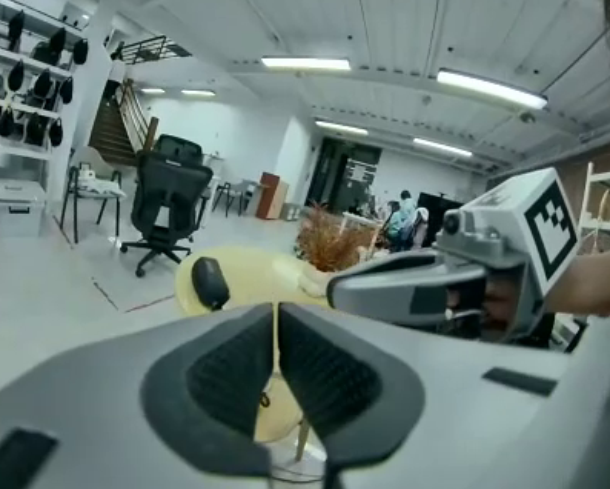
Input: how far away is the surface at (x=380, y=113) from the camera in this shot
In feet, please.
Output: 13.7
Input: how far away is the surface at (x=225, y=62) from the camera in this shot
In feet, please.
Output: 9.9
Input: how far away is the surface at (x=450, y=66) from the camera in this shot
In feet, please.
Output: 6.6
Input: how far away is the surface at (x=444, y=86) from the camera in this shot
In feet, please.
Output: 7.8
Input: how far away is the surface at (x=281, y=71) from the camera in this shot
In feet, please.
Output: 9.7
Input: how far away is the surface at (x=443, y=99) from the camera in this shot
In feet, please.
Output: 9.3
